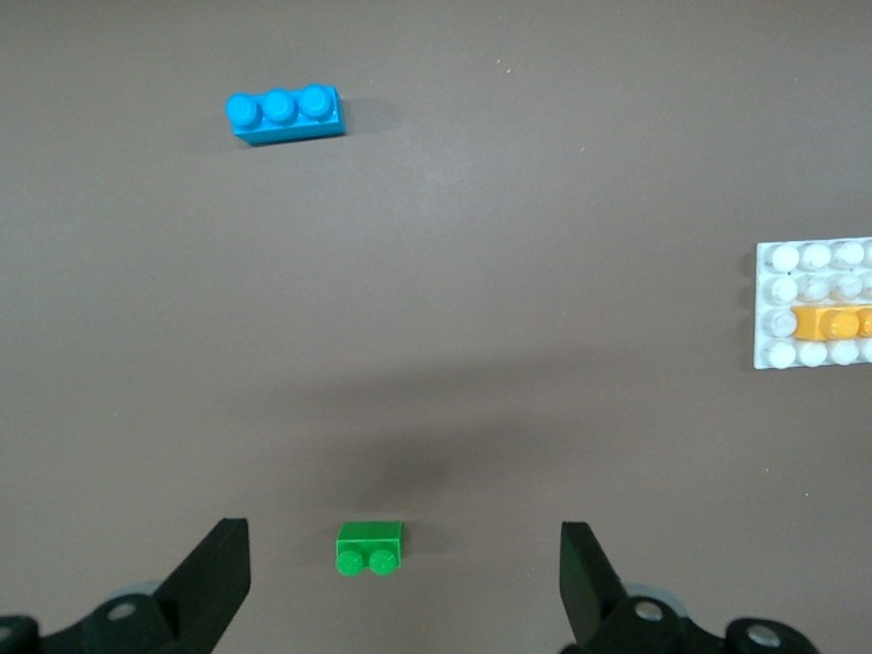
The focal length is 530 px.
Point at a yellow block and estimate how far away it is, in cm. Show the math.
Position in the image: (819, 323)
Edge pixels: (831, 305), (832, 339)
Apparent size = √((832 - 831)² + (339 - 305)²) = 34 px
True size ≈ 3.2 cm
Depth = focal length × true size / apparent size = 530 × 3.2 / 34 = 49.9 cm
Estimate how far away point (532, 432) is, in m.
0.54
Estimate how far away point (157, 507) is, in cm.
54.8
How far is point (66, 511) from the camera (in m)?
0.55
